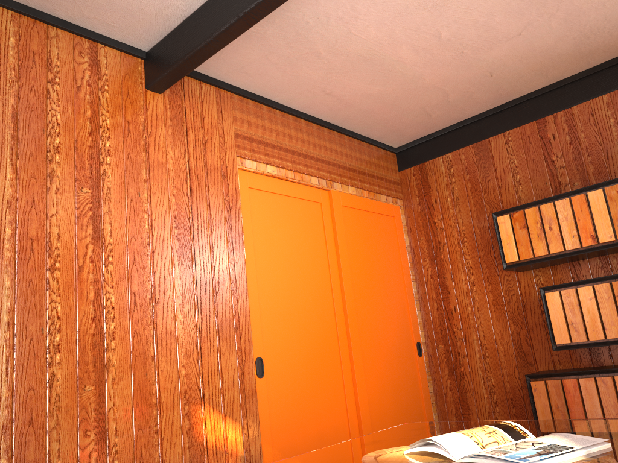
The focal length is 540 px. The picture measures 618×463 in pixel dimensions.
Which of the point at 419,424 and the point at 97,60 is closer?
the point at 419,424

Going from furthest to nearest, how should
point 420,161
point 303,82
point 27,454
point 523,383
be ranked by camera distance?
1. point 420,161
2. point 523,383
3. point 303,82
4. point 27,454

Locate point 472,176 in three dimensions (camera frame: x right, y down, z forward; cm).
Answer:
(123, -42, 403)

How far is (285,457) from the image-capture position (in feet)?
9.54

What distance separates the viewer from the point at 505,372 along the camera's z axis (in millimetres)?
3713

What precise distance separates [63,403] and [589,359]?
3012 mm

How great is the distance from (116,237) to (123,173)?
12.6 inches

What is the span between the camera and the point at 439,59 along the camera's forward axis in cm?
320

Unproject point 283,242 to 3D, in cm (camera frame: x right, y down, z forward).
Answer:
(-16, 7, 332)

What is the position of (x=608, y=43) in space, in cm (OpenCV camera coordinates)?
(181, -114, 324)

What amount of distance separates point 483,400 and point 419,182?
1716 millimetres

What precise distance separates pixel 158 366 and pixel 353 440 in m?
1.02

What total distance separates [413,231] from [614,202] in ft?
5.10

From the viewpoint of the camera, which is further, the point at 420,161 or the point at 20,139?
the point at 420,161

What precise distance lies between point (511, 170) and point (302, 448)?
2.38m

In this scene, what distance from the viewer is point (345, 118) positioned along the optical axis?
151 inches

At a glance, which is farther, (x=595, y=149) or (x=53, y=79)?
(x=595, y=149)

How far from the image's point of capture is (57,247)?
7.27ft

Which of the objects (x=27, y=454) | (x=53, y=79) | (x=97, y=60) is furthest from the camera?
(x=97, y=60)

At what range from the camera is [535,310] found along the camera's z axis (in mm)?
3621

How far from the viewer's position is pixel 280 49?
114 inches

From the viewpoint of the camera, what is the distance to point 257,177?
10.7 feet

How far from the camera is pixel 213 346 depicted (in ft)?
8.76
